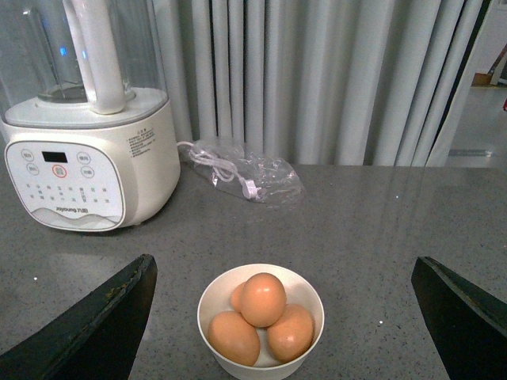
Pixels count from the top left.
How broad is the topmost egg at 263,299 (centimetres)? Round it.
4 cm

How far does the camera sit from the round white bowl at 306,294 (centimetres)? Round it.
32 cm

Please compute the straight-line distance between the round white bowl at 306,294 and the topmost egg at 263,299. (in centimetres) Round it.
7 cm

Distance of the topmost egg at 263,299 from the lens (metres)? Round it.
0.27 m

